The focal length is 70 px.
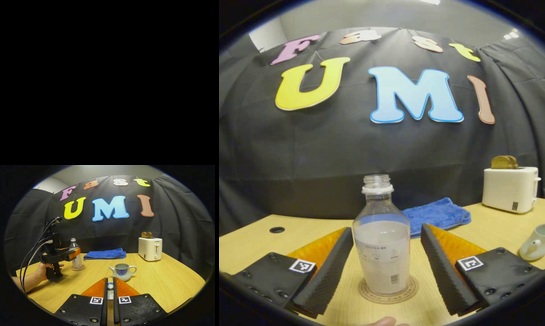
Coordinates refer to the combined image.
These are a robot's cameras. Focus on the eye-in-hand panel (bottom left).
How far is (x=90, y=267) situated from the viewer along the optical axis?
41.5 centimetres

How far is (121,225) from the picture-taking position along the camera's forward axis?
2.025 ft

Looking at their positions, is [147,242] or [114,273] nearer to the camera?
[114,273]

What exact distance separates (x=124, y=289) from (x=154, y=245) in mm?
395

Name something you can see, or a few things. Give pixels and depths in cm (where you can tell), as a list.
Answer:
- wooden table [167,283]
- folded blue towel [106,254]: 58.3 cm
- white toaster [149,249]: 38.8 cm
- teapot lid [110,290]: 9.3 cm

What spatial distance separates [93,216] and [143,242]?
1.714ft

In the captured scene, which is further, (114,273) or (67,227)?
(67,227)

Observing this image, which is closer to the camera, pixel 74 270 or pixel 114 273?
pixel 114 273

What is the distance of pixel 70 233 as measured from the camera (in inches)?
27.73

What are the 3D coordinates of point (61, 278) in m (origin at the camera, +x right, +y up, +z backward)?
(-0.229, -0.183, -0.260)

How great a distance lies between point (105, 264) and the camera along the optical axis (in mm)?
443

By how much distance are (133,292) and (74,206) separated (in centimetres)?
91.7

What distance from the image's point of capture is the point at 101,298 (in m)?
0.063

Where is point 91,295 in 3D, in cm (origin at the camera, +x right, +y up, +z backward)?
(-2.3, -7.7, -7.4)

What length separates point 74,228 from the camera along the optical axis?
27.05 inches

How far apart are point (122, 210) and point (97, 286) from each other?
0.685 metres

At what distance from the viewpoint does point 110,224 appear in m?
0.630

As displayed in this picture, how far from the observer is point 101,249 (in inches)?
27.62
